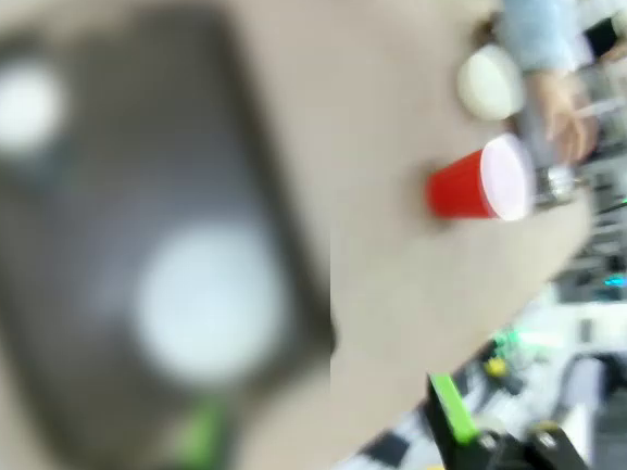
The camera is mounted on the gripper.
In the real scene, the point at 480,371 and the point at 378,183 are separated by 0.532m, point to point.
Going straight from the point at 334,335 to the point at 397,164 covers 0.227m.
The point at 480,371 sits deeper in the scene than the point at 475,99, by 0.219m.
